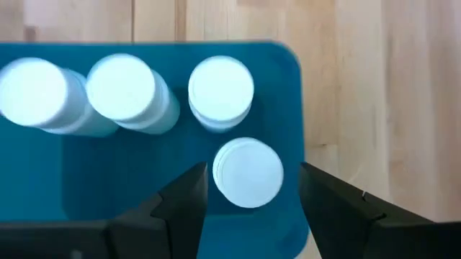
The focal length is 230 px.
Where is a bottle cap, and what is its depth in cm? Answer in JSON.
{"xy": [248, 173], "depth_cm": 12.5}
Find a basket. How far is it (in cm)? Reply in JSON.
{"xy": [43, 188], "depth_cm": 18.2}
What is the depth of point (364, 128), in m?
0.21
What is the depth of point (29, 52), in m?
0.13
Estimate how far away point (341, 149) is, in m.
0.20
